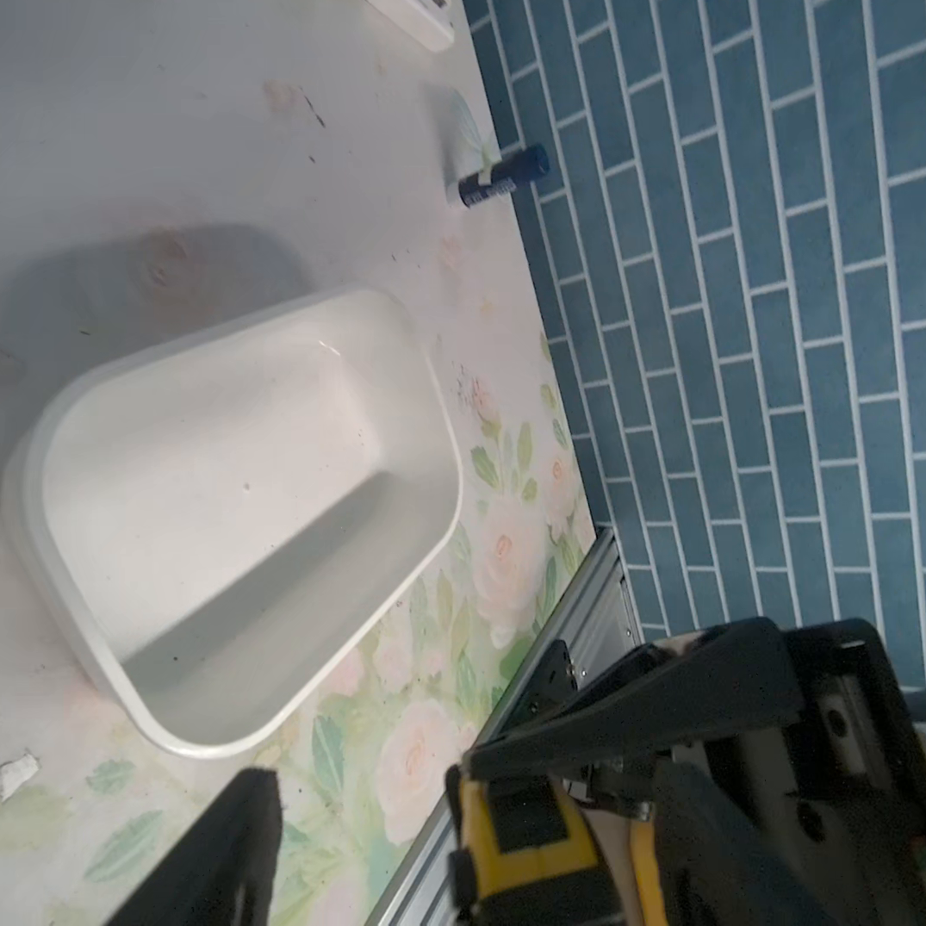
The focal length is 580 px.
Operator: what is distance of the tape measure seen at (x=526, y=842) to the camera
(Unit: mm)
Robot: 135 mm
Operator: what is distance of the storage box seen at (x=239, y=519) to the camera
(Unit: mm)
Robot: 328 mm
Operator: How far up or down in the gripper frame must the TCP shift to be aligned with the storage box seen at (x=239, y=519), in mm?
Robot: down by 95 mm
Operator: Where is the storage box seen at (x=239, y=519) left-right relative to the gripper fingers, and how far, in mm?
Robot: left by 128 mm
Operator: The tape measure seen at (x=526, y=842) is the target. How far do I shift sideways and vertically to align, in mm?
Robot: right by 14 mm and down by 50 mm
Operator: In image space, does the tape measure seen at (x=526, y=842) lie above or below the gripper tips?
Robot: below
